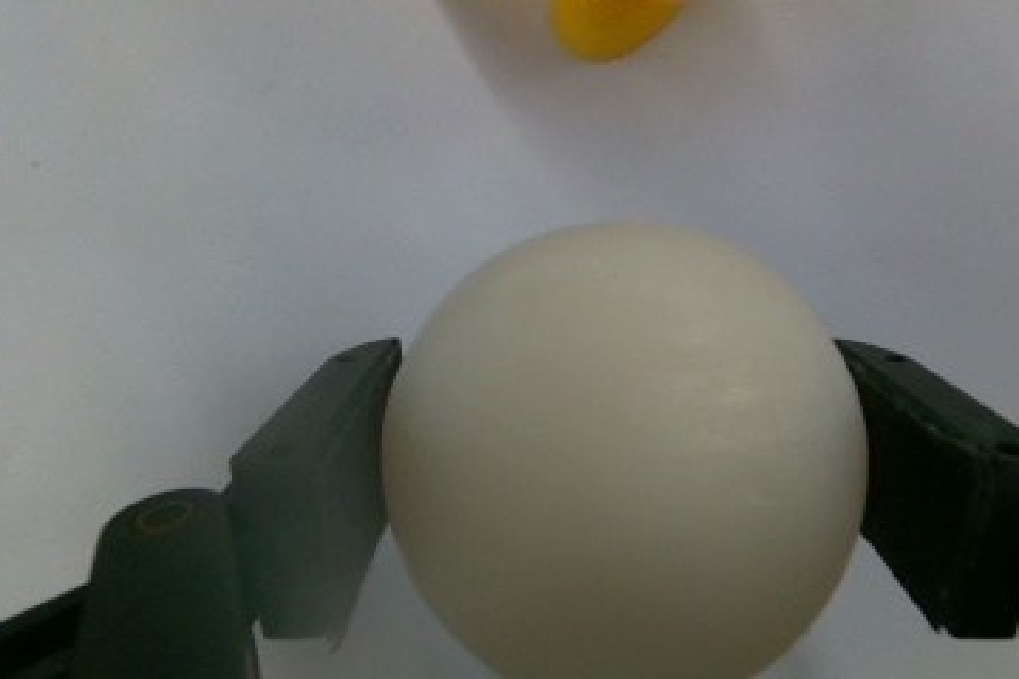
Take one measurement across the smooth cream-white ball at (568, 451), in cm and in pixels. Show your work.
Real size ≈ 6.3 cm
Opposite edges: (386, 451), (864, 451)
Size in pixels = 864 - 386 = 478 px
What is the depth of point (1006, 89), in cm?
16.3
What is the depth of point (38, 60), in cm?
16.5
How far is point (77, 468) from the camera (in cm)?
15.4
